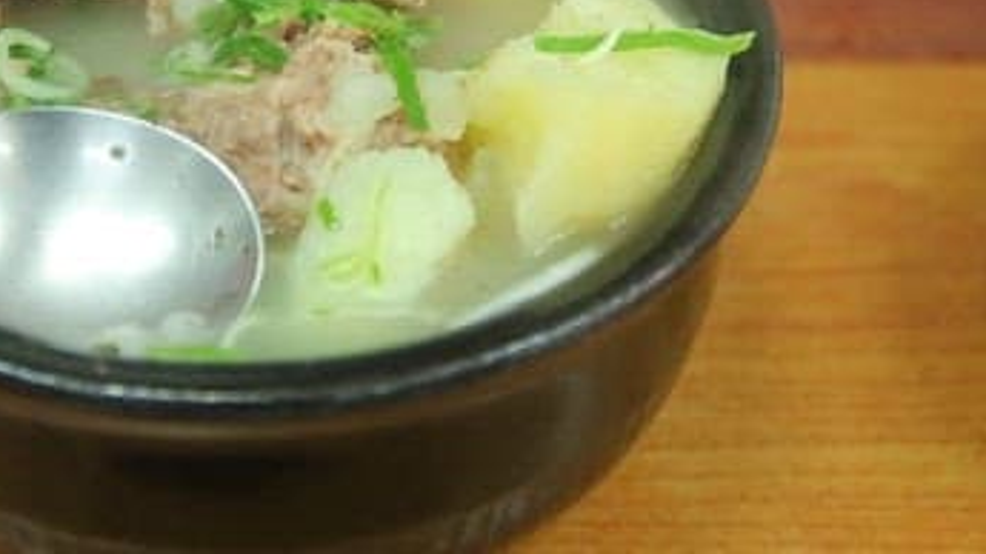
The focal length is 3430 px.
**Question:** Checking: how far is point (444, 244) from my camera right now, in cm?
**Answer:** 49 cm

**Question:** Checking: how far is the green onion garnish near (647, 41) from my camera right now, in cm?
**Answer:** 50 cm

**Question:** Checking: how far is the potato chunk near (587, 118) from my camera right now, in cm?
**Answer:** 49 cm

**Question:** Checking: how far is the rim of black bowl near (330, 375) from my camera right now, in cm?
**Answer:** 46 cm

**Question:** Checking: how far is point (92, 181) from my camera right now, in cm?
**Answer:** 50 cm

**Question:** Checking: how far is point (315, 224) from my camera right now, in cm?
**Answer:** 49 cm

